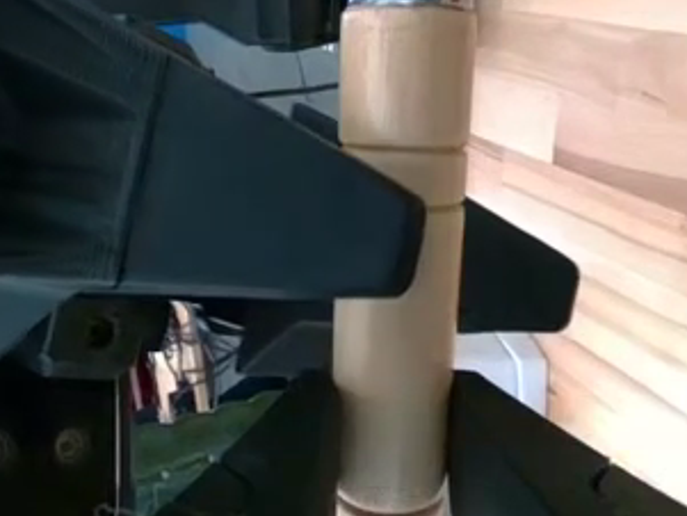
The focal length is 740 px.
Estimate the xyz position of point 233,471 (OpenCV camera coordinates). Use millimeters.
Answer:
(-11, 21, 73)

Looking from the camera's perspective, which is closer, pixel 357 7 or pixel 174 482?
pixel 357 7

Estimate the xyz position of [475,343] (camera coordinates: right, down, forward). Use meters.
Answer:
(0.096, 0.063, 0.540)

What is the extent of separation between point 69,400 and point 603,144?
0.376 m

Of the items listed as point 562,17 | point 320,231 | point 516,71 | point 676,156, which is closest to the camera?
point 320,231

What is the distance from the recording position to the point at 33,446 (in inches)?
6.10

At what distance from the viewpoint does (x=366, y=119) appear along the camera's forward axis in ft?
0.300

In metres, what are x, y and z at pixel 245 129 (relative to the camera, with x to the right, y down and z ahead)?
(-0.012, -0.016, 0.090)

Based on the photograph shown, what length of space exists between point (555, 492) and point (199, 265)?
0.048 meters

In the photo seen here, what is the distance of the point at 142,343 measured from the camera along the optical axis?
0.162 metres

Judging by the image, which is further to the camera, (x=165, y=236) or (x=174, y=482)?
(x=174, y=482)

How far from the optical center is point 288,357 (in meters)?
0.163

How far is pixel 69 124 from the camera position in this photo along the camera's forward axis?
3.85 inches

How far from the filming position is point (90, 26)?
0.308 ft

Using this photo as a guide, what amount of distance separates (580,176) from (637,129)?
56mm

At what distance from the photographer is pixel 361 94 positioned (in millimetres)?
91

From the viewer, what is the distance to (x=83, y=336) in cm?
15.3

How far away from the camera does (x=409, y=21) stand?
0.087 meters

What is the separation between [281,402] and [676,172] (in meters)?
0.374

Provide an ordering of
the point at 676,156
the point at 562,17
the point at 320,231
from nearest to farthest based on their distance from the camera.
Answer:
the point at 320,231 → the point at 676,156 → the point at 562,17

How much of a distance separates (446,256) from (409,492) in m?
0.032

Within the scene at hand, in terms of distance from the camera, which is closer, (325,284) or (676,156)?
(325,284)

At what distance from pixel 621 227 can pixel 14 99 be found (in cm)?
41.1
